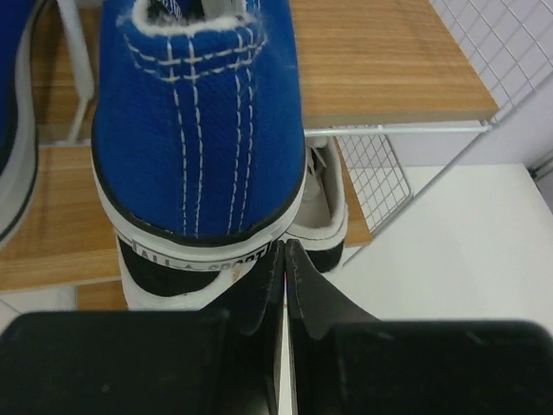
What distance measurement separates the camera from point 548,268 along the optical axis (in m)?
0.68

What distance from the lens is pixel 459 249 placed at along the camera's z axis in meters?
0.66

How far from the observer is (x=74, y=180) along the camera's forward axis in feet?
0.99

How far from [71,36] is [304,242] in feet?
0.51

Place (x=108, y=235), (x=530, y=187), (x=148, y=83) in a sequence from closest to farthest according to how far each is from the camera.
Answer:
(x=148, y=83) → (x=108, y=235) → (x=530, y=187)

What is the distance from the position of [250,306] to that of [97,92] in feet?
0.34

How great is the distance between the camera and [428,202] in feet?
2.28

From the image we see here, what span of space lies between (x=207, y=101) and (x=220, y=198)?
29mm

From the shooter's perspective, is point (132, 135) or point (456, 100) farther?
point (456, 100)

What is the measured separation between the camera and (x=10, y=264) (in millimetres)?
263

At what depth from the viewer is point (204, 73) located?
6.6 centimetres

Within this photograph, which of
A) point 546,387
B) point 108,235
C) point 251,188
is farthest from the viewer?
point 108,235

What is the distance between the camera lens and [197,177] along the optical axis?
0.09 meters

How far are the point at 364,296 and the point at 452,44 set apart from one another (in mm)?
432

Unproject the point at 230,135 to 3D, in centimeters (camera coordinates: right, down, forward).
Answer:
(-1.0, -1.5, 7.9)

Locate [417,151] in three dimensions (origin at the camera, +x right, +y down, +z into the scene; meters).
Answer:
(0.262, -0.103, 0.684)

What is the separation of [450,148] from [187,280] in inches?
24.83

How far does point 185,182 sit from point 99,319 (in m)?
0.06

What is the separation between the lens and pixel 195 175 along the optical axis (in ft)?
0.28

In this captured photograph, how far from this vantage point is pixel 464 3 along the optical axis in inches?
16.01

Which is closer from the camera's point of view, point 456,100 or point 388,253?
point 456,100

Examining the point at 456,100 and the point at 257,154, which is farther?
the point at 456,100

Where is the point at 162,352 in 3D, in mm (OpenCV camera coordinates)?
(-10, 12, 32)
